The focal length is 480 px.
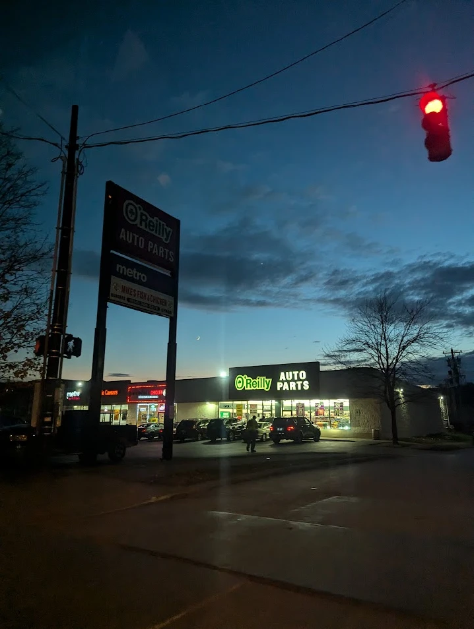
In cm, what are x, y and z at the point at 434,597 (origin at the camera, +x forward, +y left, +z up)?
(470, -193, -278)

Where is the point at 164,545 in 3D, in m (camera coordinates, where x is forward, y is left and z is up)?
(6.64, 1.00, -3.20)

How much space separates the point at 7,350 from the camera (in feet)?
35.9

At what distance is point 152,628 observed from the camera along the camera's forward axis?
13.5 feet

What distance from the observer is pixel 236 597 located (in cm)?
477

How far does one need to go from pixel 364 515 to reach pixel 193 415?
40.9 meters

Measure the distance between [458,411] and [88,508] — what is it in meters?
80.9

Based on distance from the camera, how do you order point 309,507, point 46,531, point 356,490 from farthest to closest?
point 356,490 > point 309,507 > point 46,531

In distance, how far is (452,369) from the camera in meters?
72.0

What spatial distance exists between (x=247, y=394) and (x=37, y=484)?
30722 mm

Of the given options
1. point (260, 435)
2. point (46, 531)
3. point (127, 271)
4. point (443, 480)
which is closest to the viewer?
point (46, 531)

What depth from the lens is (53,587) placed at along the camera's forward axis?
16.6 ft

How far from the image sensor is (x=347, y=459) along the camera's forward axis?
1956 centimetres

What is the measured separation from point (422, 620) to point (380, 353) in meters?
30.2

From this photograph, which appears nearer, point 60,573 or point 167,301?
point 60,573

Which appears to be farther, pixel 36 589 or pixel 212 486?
pixel 212 486

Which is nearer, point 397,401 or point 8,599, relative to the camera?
point 8,599

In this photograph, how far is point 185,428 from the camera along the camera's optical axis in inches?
1375

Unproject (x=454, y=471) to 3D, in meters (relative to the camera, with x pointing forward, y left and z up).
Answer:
(15.71, -7.13, -5.16)

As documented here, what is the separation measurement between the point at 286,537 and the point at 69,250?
9.53m

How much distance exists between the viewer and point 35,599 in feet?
15.5

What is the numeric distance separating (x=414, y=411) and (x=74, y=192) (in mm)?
35490

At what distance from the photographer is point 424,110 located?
7124 mm
